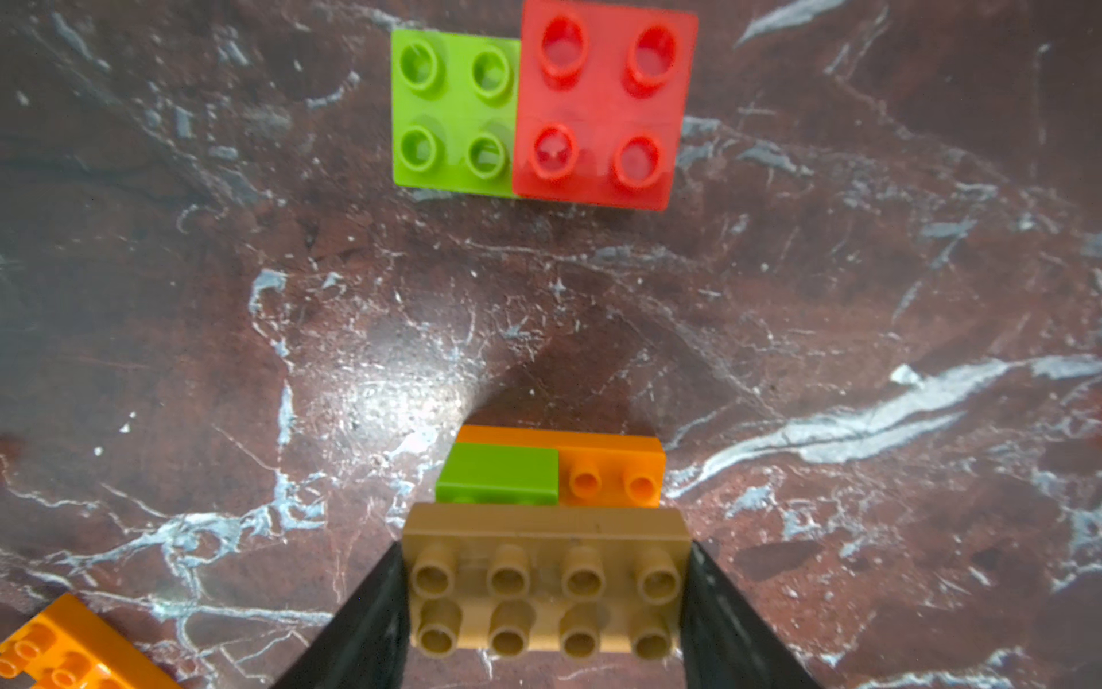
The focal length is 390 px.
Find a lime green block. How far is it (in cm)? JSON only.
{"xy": [453, 75], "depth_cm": 9.0}
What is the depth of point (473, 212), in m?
0.108
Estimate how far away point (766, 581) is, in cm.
13.9
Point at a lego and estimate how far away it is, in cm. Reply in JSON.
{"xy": [606, 58], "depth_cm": 7.1}
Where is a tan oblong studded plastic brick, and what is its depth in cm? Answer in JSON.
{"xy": [568, 580], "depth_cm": 8.3}
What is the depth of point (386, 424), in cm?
12.7
